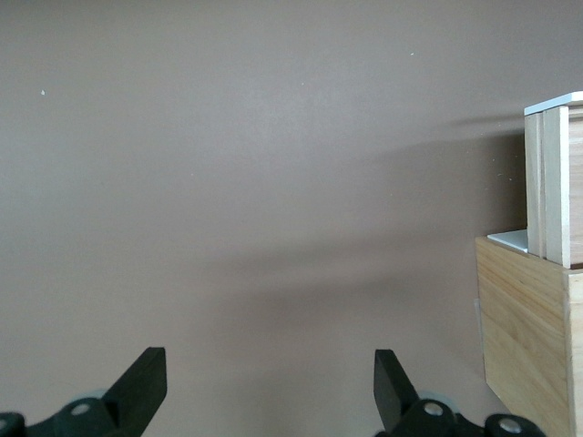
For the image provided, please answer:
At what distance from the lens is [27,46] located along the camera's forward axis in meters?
0.53

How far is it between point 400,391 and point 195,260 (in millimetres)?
503

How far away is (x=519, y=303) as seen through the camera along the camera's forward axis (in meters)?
0.46

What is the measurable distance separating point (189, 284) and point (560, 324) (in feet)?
1.66

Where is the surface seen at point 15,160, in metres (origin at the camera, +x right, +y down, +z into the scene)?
(-0.448, -0.099, 0.562)

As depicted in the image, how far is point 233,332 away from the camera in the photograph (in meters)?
0.60

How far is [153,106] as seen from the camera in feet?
1.77

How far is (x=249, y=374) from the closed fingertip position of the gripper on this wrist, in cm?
49.5

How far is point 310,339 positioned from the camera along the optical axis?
1.953 feet

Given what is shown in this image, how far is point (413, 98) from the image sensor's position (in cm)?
52.3

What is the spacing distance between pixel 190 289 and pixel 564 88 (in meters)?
0.65

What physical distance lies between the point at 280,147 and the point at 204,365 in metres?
0.39

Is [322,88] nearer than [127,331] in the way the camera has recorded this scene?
Yes

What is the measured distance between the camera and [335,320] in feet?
1.93

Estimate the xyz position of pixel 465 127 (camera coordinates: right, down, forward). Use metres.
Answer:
(0.258, -0.144, 0.527)

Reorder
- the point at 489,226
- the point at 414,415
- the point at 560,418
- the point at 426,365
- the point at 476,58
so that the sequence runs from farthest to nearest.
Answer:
the point at 426,365, the point at 489,226, the point at 476,58, the point at 560,418, the point at 414,415

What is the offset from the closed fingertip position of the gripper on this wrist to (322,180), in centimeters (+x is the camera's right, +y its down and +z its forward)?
(5.3, -12.7, 38.5)

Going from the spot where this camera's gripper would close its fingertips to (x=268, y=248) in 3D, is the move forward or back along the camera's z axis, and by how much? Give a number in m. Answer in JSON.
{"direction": "forward", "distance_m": 0.407}

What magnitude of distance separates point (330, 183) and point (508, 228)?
29.0 centimetres

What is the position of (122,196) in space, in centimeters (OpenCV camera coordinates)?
(-27.6, -4.2, 56.5)

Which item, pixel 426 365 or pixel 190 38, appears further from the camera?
pixel 426 365

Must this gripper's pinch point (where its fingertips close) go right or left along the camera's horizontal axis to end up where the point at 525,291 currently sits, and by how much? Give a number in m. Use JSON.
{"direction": "right", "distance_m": 0.301}

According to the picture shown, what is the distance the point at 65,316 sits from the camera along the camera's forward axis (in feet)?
1.99

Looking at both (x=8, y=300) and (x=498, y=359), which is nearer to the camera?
(x=498, y=359)

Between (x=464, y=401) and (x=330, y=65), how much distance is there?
23.58 inches

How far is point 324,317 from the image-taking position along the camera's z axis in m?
0.59

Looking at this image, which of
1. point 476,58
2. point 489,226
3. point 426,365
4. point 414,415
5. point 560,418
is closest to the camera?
point 414,415
